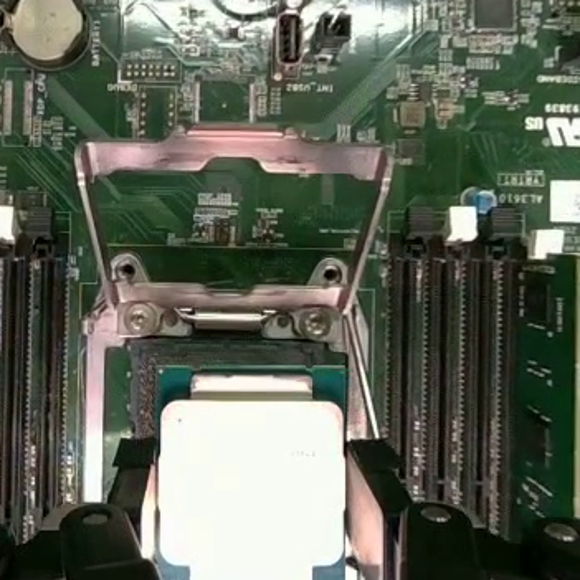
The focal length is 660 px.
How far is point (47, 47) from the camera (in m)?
0.175
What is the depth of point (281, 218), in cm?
17.9
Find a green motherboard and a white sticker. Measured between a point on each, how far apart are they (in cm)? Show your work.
Green motherboard: at (531, 88), depth ≈ 17.9 cm
White sticker: at (574, 199), depth ≈ 17.8 cm
Offset in the image plane ≈ 3.3 cm
Depth offset = 17.9 - 17.8 = 0.1 cm
Total distance = sqrt(offset in the image plane^2 + depth offset^2) = sqrt(3.3^2 + 0.1^2) = 3.3 cm
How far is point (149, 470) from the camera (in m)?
0.129
